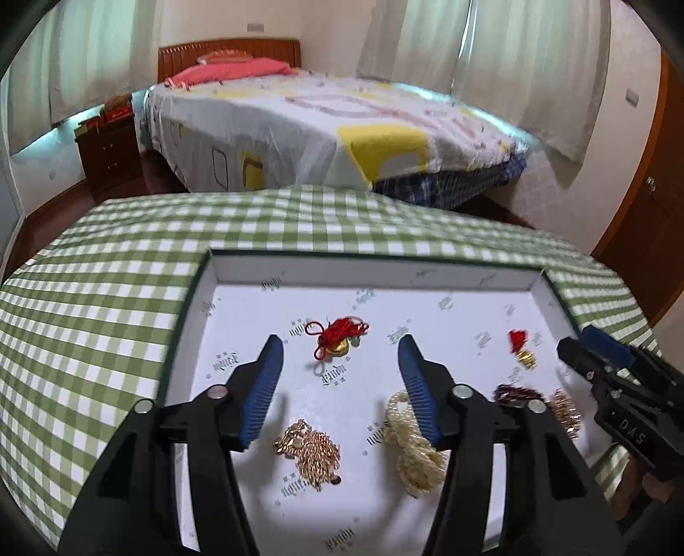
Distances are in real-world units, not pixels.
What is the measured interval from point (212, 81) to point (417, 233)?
69.30 inches

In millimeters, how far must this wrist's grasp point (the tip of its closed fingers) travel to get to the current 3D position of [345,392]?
46

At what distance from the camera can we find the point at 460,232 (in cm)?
33.6

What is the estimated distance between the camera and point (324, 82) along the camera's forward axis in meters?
1.003

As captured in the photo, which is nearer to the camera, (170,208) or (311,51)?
(170,208)

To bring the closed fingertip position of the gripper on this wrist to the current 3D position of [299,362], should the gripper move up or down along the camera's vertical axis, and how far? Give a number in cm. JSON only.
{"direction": "down", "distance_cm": 2.2}

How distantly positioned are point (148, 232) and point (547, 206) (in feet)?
5.829

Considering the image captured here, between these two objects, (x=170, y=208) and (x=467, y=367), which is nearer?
(x=467, y=367)

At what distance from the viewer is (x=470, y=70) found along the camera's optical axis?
3.446 ft

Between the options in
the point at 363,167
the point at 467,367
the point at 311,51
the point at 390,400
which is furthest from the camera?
the point at 311,51

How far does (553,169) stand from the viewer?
1.054 meters

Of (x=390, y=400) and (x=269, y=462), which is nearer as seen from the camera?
(x=269, y=462)

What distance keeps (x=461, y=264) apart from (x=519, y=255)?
142 mm

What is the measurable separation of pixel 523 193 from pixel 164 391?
176.8 cm

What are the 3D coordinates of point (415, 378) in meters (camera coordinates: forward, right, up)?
(0.092, 0.028, -0.039)

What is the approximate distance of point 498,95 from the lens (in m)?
1.015

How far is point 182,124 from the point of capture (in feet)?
2.300

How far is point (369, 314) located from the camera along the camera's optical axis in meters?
0.200

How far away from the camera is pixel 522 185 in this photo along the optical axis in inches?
49.40

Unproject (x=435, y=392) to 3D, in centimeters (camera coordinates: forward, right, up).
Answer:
(7.8, 3.2, -3.9)

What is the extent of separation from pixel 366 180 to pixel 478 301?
0.763 feet

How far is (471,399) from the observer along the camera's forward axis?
0.070m

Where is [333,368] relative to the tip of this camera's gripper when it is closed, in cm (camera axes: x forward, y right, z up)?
(3.5, -0.5, -2.6)

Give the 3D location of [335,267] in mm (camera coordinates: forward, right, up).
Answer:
(202, -5, 7)

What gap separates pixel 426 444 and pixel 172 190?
1633 millimetres

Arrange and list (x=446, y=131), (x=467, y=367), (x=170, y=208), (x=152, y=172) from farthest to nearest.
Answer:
(x=152, y=172) → (x=446, y=131) → (x=170, y=208) → (x=467, y=367)

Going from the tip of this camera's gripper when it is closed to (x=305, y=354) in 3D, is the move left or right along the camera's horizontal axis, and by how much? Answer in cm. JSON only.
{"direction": "left", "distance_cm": 2.4}
